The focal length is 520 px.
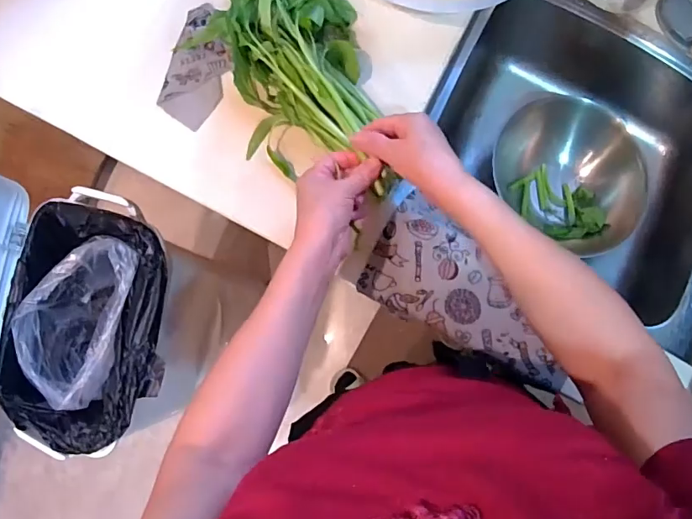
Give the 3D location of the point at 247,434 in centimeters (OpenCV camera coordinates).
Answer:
(-7.6, 13.8, 38.5)

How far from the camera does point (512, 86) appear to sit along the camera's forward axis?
0.763m

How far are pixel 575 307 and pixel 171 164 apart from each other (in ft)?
1.584

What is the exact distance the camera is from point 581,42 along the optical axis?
28.67 inches

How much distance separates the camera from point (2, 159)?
1.000m

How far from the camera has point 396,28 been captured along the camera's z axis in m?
0.597

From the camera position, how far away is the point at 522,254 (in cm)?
39.2

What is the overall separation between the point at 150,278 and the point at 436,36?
49.4 centimetres

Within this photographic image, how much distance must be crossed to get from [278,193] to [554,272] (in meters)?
0.338

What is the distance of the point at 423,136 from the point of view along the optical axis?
43.7 cm

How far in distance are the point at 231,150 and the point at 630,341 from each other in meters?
0.478

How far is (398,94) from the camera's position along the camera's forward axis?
0.592 metres

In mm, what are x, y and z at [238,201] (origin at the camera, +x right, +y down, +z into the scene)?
(-127, -69, 598)

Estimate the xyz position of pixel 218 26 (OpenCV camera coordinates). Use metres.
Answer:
(-0.149, -0.281, 0.562)

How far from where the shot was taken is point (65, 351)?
0.815 metres

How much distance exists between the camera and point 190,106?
611 millimetres
